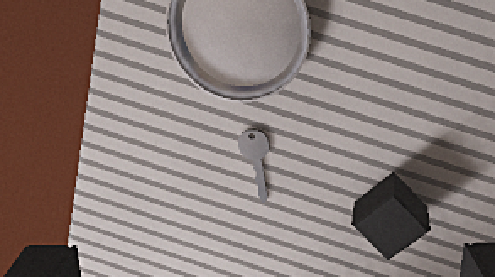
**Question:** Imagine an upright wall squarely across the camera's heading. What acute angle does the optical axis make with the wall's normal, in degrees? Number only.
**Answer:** 66

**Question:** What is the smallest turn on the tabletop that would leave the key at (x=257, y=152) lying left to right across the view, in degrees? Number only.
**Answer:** 81

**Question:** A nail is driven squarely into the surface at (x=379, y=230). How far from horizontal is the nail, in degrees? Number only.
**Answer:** 90

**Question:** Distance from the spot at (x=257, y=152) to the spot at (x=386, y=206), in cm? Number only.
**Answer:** 8.6

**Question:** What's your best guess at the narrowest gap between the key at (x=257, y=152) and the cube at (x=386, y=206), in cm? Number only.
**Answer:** 5.5

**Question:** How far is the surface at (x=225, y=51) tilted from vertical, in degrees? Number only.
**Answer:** 90

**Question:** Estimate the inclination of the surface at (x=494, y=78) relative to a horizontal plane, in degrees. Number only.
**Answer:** 0

